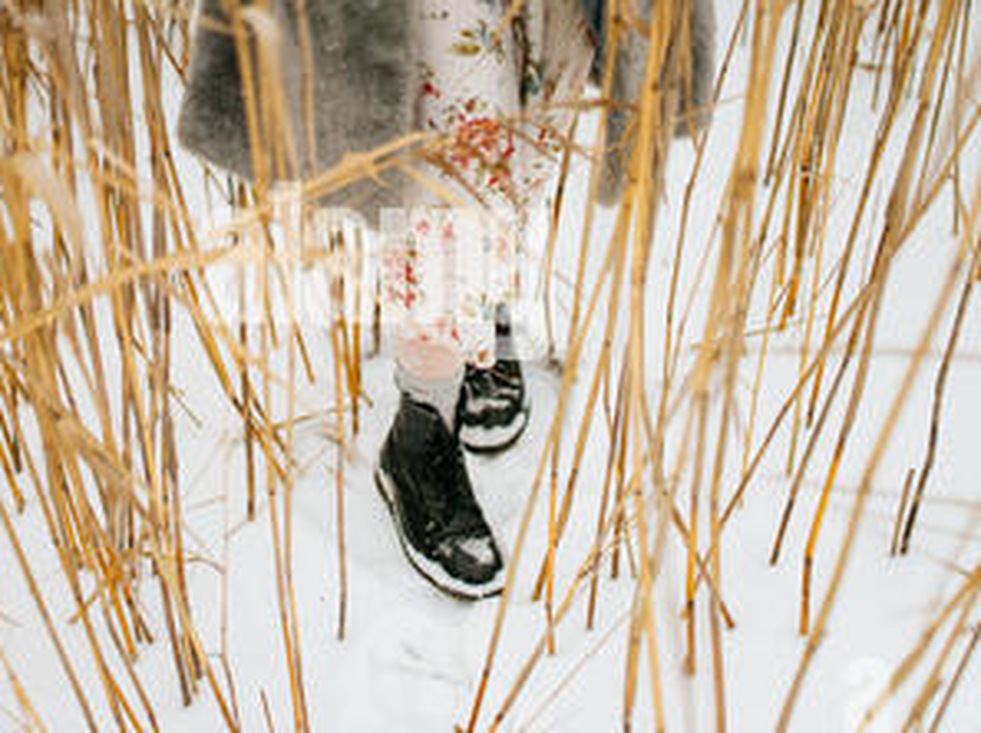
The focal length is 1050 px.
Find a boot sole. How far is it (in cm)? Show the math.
Position in the image: (431, 566)
Endpoints: (374, 470), (477, 599)
Apparent span = √((477 - 374)² + (599 - 470)²) = 165 px
Physical span ≈ 18.8 cm
Depth = focal length · physical span / apparent span = 1050 · 18.8 / 165 = 119.6 cm
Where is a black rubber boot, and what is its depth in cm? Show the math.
Position in the image: (437, 503)
Endpoints: (401, 401), (473, 599)
Apparent span = √((473 - 401)² + (599 - 401)²) = 211 px
Physical span ≈ 25.3 cm
Depth = focal length · physical span / apparent span = 1050 · 25.3 / 211 = 125.9 cm
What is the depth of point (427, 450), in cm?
127.8
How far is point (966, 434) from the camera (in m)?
1.207
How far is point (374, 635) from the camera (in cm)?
113.6
